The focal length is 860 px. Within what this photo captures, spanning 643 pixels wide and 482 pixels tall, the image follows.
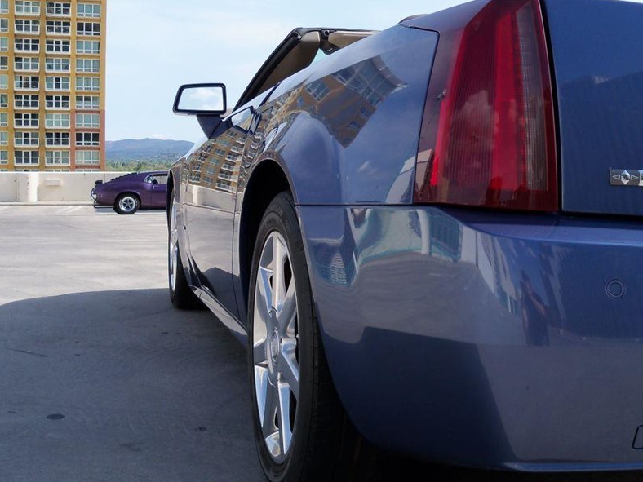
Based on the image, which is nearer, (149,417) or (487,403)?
(487,403)

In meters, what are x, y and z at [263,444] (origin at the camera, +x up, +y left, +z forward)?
(-0.58, 0.17, 2.48)

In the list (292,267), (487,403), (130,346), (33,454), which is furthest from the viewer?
(130,346)

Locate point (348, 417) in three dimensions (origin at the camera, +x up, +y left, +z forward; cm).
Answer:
(-42, -7, 205)

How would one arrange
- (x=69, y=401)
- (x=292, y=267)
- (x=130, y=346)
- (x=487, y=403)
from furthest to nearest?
(x=130, y=346) > (x=69, y=401) > (x=292, y=267) > (x=487, y=403)

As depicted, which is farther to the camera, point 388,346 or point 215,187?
point 215,187

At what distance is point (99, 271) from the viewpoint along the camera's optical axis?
311 inches

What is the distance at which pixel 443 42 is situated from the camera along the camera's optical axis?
1.80 m

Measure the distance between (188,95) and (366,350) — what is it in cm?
268

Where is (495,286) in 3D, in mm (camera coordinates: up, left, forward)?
(-85, -322, 1575)

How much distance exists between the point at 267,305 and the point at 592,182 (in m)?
1.18

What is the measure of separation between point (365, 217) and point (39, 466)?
56.3 inches

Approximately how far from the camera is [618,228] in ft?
5.39

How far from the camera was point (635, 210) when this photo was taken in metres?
1.66

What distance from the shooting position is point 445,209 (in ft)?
5.52

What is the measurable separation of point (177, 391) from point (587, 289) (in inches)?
91.1

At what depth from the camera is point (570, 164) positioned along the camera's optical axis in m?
1.67

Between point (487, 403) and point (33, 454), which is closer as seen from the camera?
point (487, 403)

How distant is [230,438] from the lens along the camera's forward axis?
9.61 ft

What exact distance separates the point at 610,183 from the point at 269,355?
122 centimetres

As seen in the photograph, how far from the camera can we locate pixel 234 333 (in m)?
3.14

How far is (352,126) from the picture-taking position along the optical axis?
200 cm

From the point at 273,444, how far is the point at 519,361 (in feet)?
3.36
